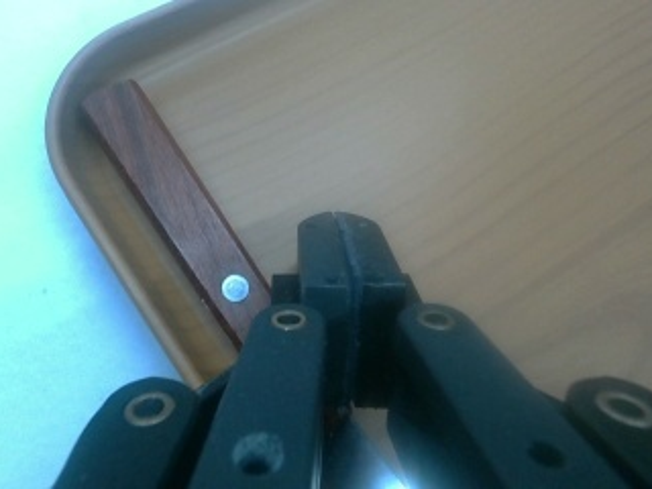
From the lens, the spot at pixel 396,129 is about 5.4 inches away.
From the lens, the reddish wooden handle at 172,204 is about 3.9 inches away.
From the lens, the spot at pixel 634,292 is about 5.5 inches away.
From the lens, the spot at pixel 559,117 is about 6.0 inches away.
